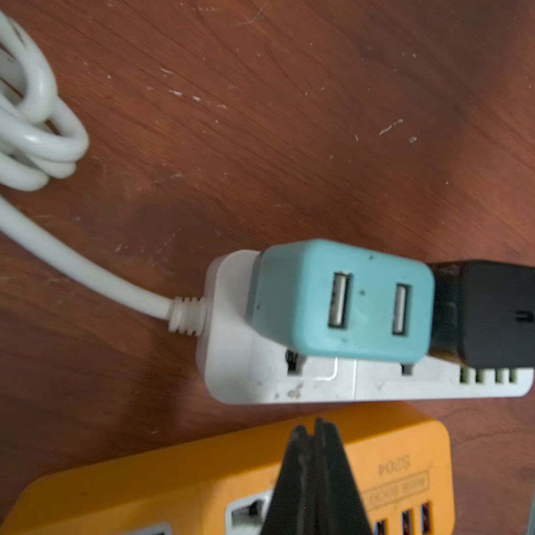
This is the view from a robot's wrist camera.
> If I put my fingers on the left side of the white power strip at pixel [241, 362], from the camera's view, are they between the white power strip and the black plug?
no
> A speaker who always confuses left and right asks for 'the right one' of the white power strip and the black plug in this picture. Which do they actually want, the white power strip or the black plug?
the white power strip
